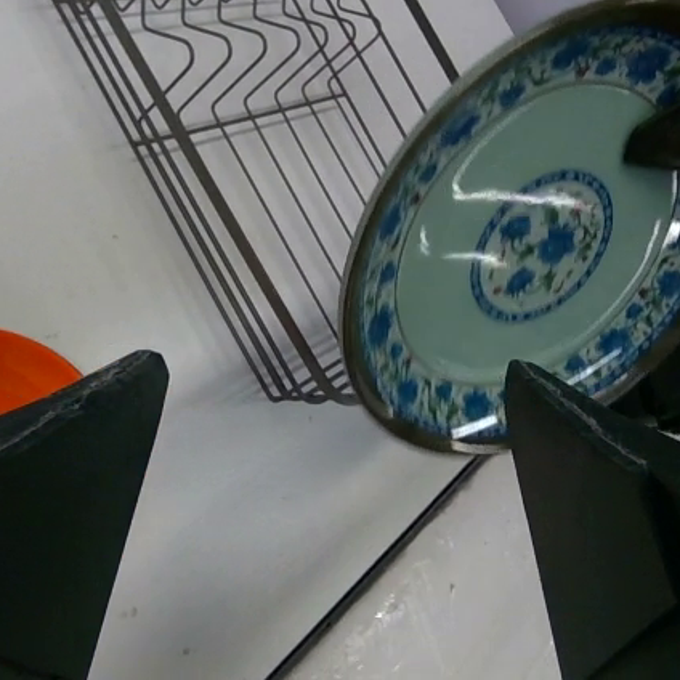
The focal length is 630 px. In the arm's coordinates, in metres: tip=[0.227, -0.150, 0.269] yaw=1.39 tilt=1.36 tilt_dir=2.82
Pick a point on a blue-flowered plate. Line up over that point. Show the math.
Blue-flowered plate: pixel (514, 242)
Spot straight below the gripper: (77, 493)
Error right in the image ≈ 0.062 m
Error up in the image ≈ 0.053 m
Image right, in the arm's axes = (cos(yaw), sin(yaw)) = (cos(1.39), sin(1.39)) = (0.180, 0.984)
Image up, in the arm's axes = (-sin(yaw), cos(yaw)) = (-0.984, 0.180)
Move = error right × image right + error up × image up = 0.062 × (0.180, 0.984) + 0.053 × (-0.984, 0.180) = (-0.041, 0.071) m
Goal = tip + move = (0.227, -0.150) + (-0.041, 0.071) = (0.186, -0.079) m
Length of the move = √((-0.041)² + 0.071²) = 0.082 m
Lined up already (within 0.02 m)? 0.082 ≥ 0.02, so no
